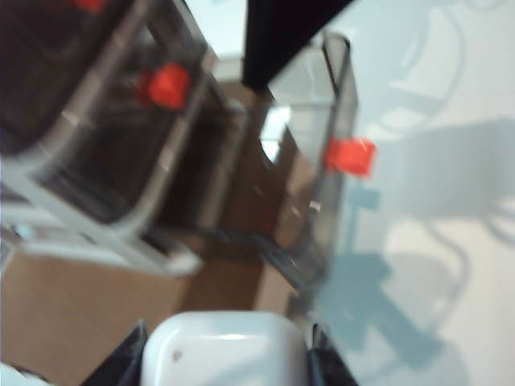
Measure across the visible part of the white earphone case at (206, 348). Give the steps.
Actual size ≈ 3.8 cm
Edge pixels: (144, 348), (306, 348)
Apparent size = 306 - 144 = 162 px
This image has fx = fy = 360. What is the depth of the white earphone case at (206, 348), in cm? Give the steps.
Depth = focal length × actual size / apparent size = 360 × 3.8 / 162 = 8.4 cm
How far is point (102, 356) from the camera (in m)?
0.208
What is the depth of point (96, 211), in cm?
16.6
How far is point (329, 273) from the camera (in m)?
0.279
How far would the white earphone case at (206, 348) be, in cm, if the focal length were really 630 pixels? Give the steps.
Depth = focal length × actual size / apparent size = 630 × 3.8 / 162 = 14.8 cm
